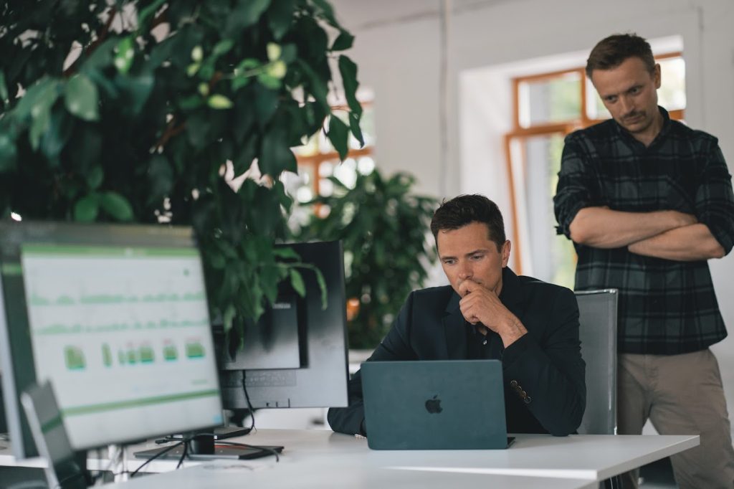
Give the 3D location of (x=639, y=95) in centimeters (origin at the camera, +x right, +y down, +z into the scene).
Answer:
(83, -45, 284)

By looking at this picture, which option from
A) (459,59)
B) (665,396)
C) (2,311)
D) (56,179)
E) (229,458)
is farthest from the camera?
(459,59)

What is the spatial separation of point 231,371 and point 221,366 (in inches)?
1.2

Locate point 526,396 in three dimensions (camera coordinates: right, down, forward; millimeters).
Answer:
(381, 364, 2238)

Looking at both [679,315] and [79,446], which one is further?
[679,315]

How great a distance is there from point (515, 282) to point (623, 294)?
1.48ft

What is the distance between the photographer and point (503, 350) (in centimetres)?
232

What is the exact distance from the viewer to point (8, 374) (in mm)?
1389

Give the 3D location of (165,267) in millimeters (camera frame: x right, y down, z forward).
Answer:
(-350, 39, 1633)

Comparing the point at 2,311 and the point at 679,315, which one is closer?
the point at 2,311

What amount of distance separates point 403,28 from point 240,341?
4.62 metres

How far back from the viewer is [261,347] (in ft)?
7.00

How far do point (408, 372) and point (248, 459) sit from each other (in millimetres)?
384

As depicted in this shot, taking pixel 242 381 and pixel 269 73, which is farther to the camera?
pixel 242 381

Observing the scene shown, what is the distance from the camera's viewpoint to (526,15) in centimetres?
573

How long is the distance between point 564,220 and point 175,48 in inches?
66.9

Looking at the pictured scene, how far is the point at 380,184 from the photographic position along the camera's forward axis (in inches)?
227

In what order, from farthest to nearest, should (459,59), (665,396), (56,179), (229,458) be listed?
(459,59)
(665,396)
(229,458)
(56,179)

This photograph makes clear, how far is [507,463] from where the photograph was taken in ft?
6.03

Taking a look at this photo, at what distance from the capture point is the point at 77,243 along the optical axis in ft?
4.95

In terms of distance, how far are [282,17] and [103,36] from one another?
0.47 metres

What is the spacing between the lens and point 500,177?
6.37 m

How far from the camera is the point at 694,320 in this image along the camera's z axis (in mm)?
2803
